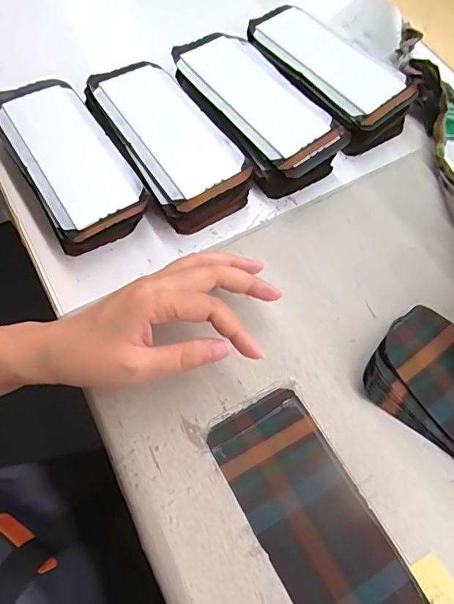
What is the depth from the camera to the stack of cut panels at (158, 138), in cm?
38.9
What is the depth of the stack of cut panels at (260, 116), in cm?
40.7
